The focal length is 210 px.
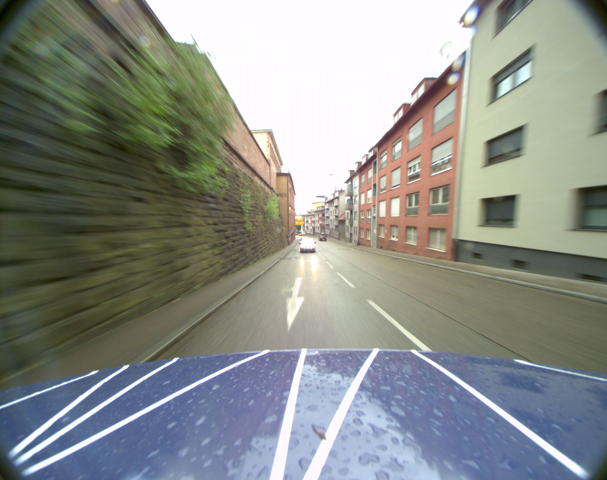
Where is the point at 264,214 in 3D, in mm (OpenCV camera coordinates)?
(-3716, -2590, 19815)

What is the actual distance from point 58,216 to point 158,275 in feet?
6.78

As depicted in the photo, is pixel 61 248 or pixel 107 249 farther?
pixel 107 249

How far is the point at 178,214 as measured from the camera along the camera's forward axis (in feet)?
19.7

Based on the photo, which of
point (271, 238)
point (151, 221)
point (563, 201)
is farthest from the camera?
point (271, 238)

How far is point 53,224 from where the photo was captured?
9.82ft

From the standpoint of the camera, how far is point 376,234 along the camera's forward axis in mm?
26627

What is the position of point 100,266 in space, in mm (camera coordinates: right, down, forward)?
(-3359, 396, 3505)

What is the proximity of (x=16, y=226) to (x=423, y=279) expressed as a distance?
10549 millimetres

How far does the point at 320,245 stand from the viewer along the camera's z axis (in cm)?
4148

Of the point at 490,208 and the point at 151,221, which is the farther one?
the point at 490,208

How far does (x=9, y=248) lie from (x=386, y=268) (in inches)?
494

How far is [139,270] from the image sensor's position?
4332 mm

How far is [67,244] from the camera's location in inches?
122

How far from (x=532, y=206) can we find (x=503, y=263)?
8.67ft

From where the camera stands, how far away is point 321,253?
915 inches

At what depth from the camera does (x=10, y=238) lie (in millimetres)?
2532

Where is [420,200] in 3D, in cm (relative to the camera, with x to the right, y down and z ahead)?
(886, -318, 1623)

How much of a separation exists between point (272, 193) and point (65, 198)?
2681cm

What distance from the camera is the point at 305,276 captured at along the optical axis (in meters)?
9.95

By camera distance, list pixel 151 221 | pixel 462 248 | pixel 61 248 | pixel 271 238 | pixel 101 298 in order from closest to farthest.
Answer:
pixel 61 248 → pixel 101 298 → pixel 151 221 → pixel 462 248 → pixel 271 238

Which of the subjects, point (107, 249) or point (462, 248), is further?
point (462, 248)

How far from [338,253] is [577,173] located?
17.1 m
